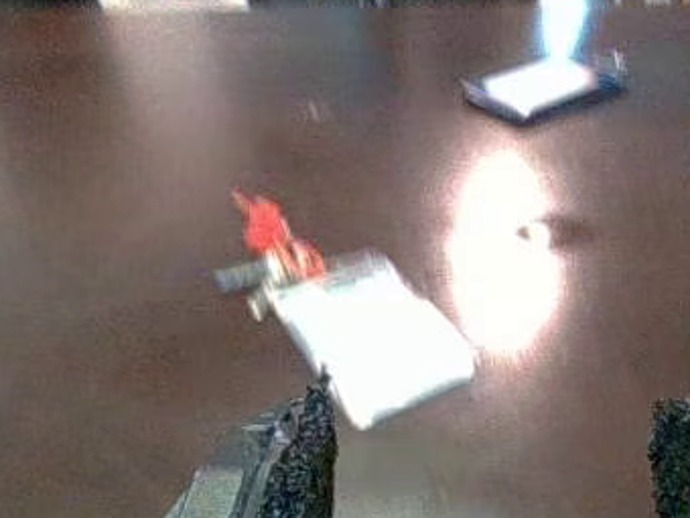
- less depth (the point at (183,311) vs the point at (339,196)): the point at (183,311)
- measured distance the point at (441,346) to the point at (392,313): 3 centimeters
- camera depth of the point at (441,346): 35 centimeters
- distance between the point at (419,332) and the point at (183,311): 12 centimeters
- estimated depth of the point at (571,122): 53 centimeters
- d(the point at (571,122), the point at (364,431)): 30 centimeters
